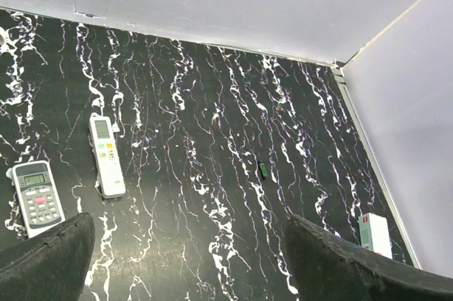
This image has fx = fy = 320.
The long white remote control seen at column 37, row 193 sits 40 cm from the gripper's fingertips.
